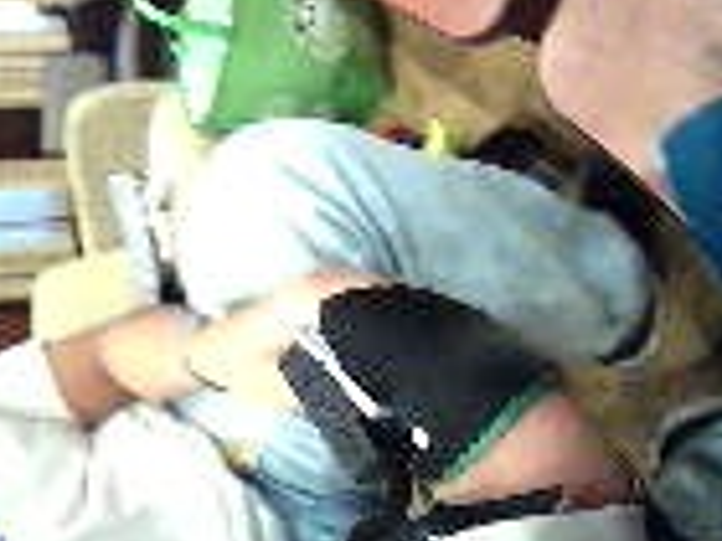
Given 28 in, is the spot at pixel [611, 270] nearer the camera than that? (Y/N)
Y
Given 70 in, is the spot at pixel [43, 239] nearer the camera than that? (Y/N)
N
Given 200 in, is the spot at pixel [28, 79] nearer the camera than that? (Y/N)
Y
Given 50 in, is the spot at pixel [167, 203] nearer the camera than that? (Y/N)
Y
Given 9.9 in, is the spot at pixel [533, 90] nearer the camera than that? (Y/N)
N
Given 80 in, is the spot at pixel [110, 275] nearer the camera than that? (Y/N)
Y
